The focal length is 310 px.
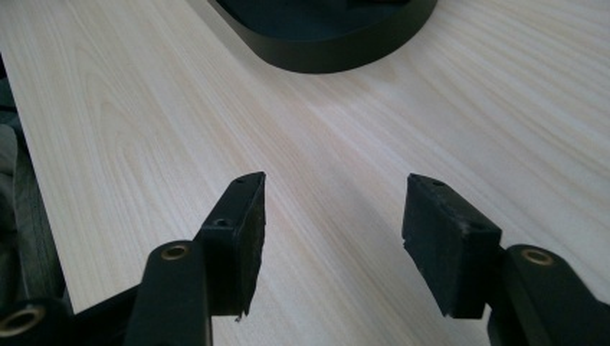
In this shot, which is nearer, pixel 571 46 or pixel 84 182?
pixel 571 46

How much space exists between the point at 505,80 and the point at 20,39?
427mm

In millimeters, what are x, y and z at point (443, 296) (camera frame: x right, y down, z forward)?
(35, 31, 79)

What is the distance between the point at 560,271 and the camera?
2.43 inches

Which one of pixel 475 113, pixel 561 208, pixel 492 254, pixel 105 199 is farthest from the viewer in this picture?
pixel 105 199

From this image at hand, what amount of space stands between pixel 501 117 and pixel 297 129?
11.5 centimetres

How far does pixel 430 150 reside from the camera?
17.2 cm

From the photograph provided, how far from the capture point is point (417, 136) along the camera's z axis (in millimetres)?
177

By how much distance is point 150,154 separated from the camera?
0.710 feet

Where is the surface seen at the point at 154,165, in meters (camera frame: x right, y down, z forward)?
(-0.102, -0.005, 0.212)

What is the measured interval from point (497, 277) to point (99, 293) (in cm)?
20.7

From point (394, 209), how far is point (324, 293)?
0.056m

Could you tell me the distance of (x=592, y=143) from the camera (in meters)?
0.154

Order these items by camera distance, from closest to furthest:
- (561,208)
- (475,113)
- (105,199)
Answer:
(561,208) < (475,113) < (105,199)

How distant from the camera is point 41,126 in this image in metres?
0.254

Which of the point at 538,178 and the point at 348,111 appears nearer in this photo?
the point at 538,178

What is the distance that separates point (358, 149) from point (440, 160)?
0.147 feet

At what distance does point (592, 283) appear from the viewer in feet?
0.438

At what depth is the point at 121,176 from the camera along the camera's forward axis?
0.215m

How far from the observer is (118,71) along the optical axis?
10.17 inches

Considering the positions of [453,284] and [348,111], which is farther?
[348,111]

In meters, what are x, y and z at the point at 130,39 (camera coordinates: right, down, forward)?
(-0.152, -0.116, 0.271)
